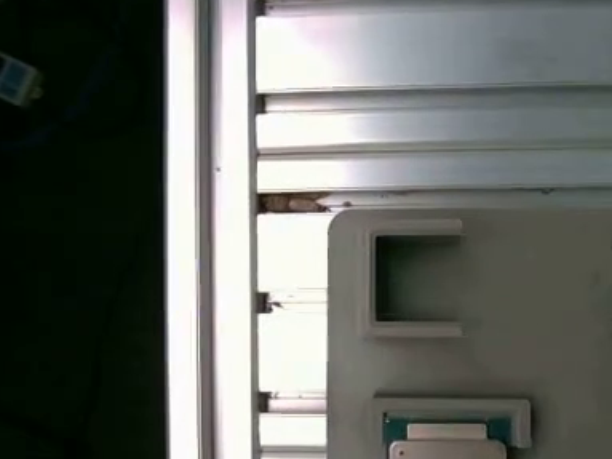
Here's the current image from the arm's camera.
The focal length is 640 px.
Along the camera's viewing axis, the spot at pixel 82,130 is 114.7 centimeters out.
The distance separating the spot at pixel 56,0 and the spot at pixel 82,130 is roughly 23.3 centimeters.
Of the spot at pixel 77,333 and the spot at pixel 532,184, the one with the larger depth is the spot at pixel 77,333.
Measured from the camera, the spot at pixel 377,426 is 22.6 centimeters away.
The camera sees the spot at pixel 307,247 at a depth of 25.5 centimeters.
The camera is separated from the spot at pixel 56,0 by 117.8 centimeters.
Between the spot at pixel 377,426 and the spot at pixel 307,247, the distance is 7.5 centimeters.
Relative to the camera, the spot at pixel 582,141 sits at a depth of 24.5 centimeters.
